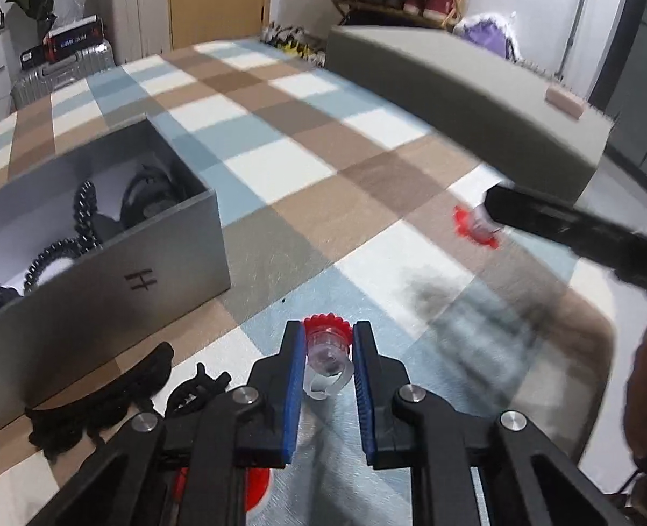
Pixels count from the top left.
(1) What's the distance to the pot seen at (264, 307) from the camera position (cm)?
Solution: not in the image
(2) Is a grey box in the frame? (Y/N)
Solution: Y
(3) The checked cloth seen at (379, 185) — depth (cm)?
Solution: 24.5
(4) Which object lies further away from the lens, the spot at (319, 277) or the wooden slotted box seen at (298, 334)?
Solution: no wooden slotted box in view
